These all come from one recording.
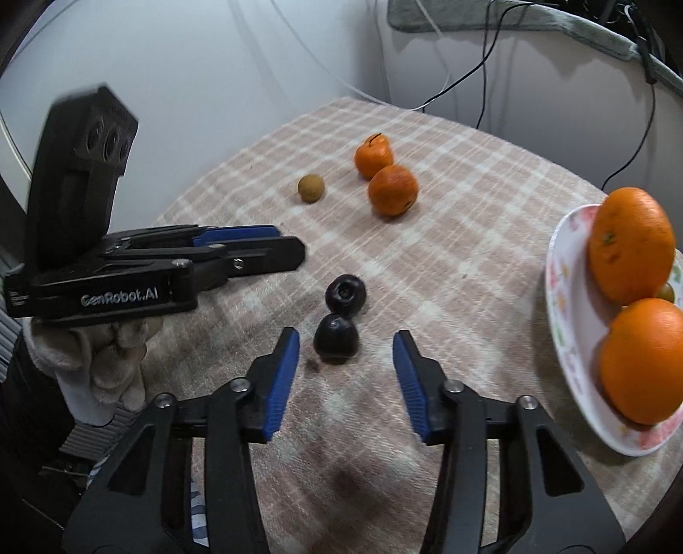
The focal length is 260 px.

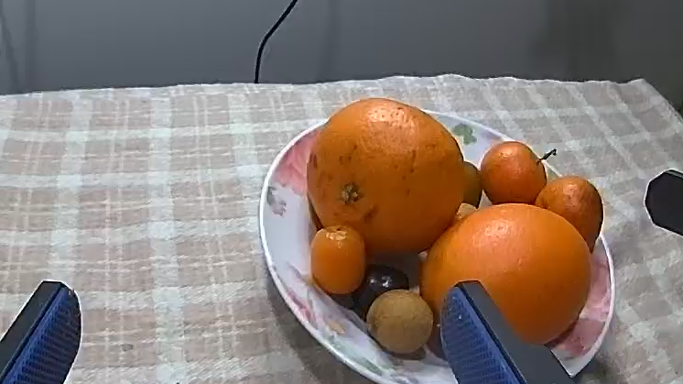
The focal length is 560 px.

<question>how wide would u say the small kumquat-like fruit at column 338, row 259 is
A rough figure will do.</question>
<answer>Roughly 1 in.</answer>
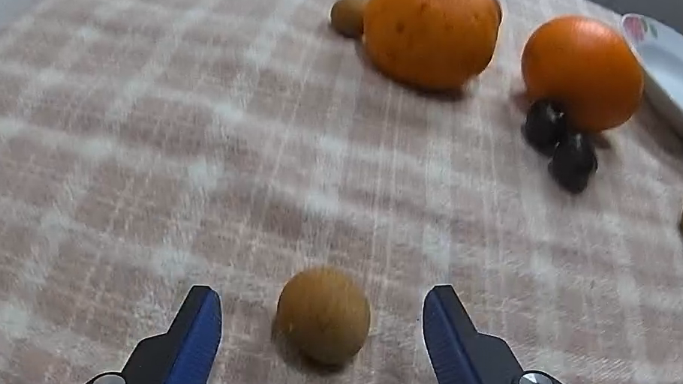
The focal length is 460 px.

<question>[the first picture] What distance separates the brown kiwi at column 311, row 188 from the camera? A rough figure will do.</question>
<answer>Roughly 9 in.</answer>
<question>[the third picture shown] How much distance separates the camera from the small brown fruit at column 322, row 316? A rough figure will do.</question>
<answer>Roughly 5 in.</answer>
